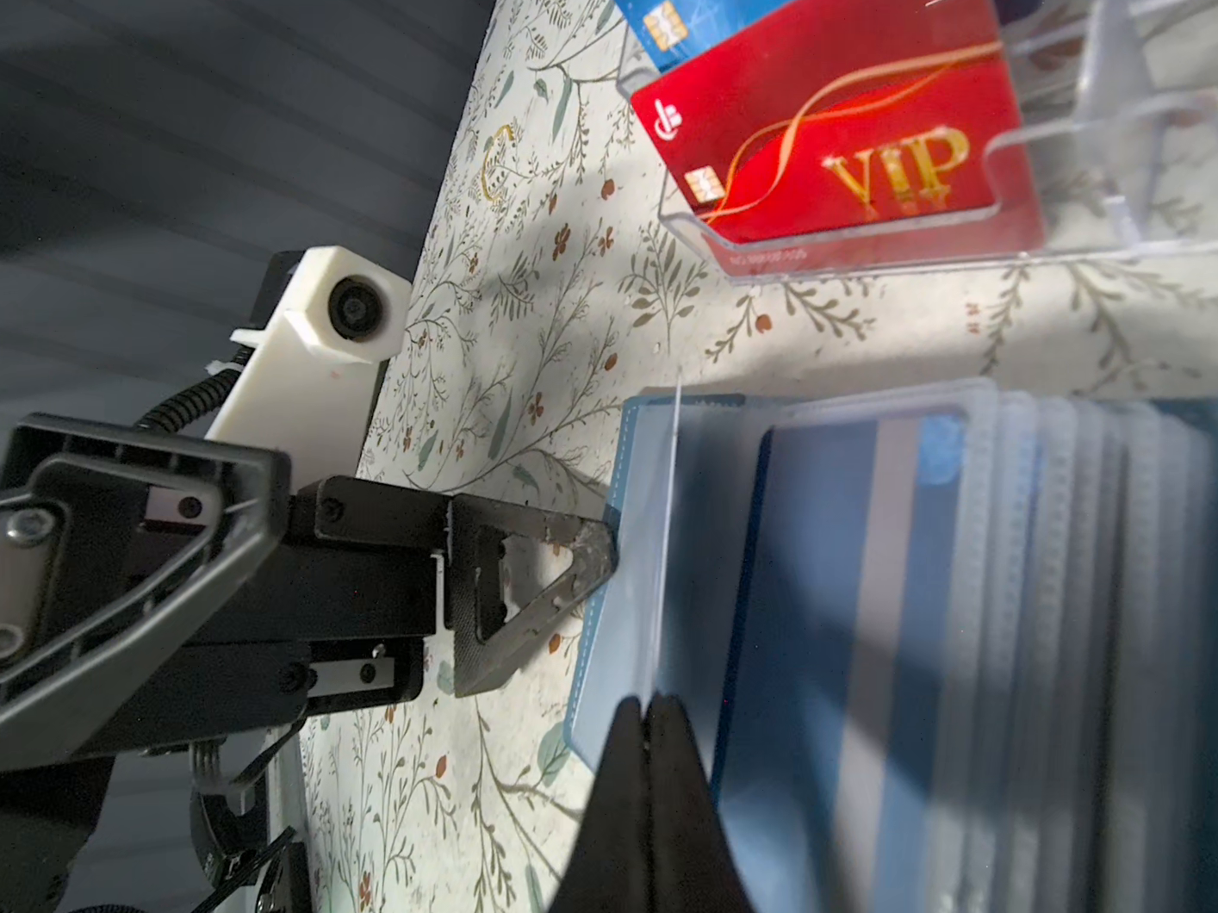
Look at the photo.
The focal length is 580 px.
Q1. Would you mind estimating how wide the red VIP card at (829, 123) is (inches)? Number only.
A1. 1.8

